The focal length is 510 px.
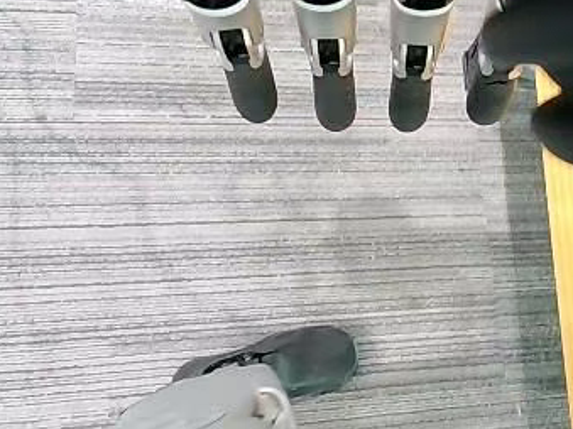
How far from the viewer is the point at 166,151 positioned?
600 mm

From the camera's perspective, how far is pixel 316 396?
0.554 metres

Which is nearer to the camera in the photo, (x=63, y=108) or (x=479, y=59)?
(x=479, y=59)

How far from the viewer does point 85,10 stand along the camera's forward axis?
62.9cm

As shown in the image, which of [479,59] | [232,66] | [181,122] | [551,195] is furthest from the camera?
[181,122]

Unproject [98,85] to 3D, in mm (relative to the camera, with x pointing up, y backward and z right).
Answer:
(143, -614, -202)

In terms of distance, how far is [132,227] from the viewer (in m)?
0.587

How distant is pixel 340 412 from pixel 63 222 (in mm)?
353

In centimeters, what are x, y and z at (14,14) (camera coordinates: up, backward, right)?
(22.1, -62.8, -29.2)

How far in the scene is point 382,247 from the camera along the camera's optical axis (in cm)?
58.2

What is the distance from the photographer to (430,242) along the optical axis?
1.910 feet

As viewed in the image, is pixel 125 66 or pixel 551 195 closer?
pixel 551 195

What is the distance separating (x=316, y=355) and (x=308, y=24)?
1.403 feet

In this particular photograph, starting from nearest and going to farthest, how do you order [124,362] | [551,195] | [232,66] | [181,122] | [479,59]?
[479,59], [232,66], [551,195], [124,362], [181,122]

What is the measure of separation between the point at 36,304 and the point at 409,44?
1.715 ft

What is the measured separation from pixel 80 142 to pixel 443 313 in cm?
44.2

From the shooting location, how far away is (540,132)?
6.2cm

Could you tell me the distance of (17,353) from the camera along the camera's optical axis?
564mm

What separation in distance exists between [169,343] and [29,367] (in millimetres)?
129

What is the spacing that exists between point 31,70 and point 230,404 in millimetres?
489

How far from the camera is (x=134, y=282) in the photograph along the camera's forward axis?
1.890 ft

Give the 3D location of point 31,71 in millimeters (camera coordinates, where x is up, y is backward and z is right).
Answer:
(156, -616, -270)

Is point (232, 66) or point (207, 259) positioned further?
point (207, 259)
